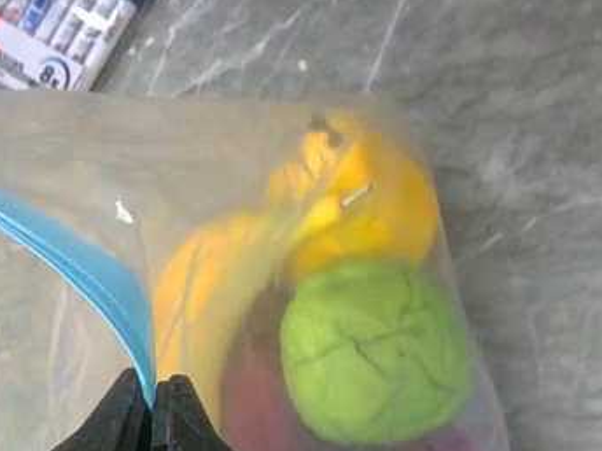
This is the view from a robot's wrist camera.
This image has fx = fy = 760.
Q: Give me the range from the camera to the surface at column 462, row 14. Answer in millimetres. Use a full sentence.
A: From where the picture was taken, the surface at column 462, row 14 is about 372 millimetres away.
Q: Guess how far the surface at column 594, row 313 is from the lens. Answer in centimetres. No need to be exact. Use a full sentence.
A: The distance from the camera to the surface at column 594, row 313 is 34 centimetres.
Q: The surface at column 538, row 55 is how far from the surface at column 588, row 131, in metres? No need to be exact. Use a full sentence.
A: The surface at column 588, row 131 and the surface at column 538, row 55 are 0.04 metres apart.
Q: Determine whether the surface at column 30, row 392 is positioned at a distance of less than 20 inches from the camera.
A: yes
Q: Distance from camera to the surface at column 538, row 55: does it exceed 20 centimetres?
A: yes
